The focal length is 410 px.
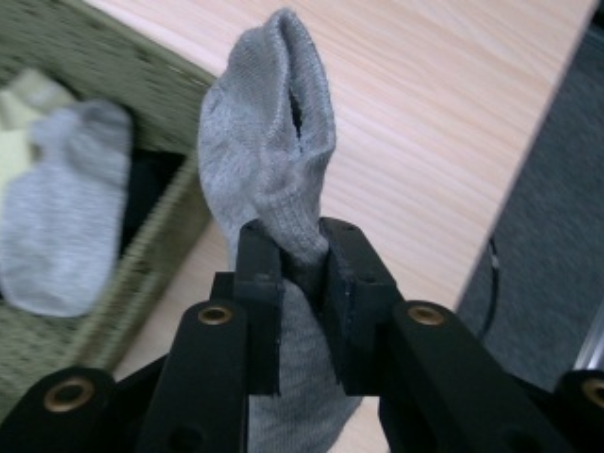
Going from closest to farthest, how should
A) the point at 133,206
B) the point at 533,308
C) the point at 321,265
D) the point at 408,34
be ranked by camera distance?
1. the point at 321,265
2. the point at 133,206
3. the point at 408,34
4. the point at 533,308

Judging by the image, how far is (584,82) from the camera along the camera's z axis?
3.876ft

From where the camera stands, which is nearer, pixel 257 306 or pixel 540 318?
pixel 257 306

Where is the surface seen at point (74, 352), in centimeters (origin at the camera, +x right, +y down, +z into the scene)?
(-9.5, 5.3, 16.2)

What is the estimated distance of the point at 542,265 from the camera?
1.091 metres

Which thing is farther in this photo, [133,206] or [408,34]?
[408,34]

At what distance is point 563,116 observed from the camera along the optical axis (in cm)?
115.7

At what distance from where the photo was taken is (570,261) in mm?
1105

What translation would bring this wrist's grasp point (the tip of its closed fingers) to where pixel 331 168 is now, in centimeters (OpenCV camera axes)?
(2.4, -5.0, 20.3)

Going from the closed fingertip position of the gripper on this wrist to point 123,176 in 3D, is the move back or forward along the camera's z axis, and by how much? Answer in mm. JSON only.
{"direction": "forward", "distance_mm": 142}

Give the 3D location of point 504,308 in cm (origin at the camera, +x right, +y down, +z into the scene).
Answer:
(49.8, 20.4, 106.5)

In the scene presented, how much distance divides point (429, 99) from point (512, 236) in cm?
87.6

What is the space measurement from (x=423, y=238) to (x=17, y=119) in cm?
30.1

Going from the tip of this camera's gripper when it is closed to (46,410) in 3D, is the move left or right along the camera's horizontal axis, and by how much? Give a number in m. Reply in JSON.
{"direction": "left", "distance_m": 0.030}

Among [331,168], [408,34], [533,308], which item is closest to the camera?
[331,168]

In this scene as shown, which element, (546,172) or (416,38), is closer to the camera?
(416,38)

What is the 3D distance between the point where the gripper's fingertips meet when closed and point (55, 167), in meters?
0.190

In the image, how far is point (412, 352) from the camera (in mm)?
64

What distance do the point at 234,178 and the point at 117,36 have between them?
5.33 inches

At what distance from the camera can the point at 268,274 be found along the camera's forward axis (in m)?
0.077

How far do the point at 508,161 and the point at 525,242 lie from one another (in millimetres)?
860

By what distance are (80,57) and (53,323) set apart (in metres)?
0.177

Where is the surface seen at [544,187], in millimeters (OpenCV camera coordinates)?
(621, -100, 1119)

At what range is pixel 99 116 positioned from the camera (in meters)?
0.261

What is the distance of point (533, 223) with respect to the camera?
1.101 m

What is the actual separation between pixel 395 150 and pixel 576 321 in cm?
102.1

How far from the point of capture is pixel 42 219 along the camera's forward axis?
0.751ft
